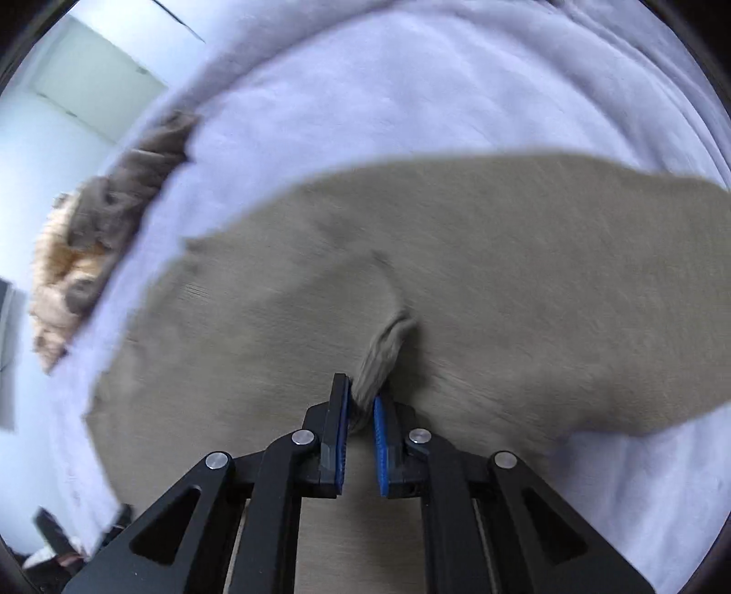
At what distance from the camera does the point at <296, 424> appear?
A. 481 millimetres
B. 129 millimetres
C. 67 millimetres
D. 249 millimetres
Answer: B
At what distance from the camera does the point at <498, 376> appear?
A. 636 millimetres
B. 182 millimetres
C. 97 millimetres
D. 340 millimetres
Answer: C
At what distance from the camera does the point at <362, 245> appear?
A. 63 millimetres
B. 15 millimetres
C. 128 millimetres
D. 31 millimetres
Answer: C
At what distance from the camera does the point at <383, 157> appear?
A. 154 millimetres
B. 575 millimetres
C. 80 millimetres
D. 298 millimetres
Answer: A
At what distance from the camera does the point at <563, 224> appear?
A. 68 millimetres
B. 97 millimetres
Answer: B
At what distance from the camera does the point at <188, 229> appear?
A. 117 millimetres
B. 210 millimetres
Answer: B
